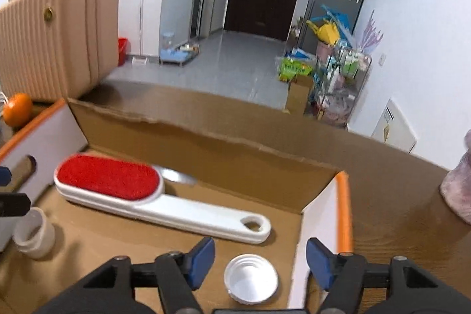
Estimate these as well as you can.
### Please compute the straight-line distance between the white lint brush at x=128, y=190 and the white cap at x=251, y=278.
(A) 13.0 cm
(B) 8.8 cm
A

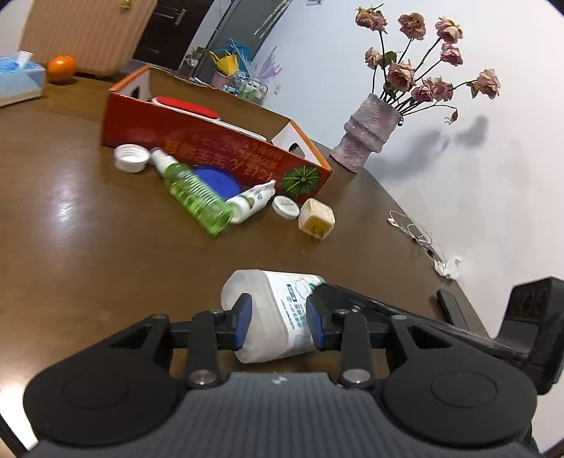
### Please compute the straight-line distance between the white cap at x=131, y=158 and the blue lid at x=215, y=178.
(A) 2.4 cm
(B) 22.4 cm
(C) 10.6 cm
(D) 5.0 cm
C

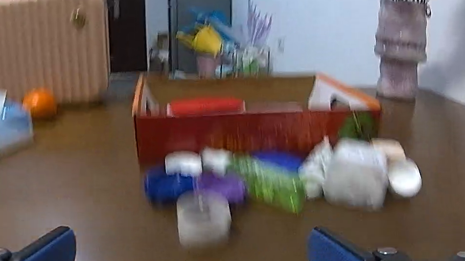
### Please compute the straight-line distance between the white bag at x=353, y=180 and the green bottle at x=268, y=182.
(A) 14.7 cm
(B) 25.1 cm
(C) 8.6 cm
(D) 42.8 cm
C

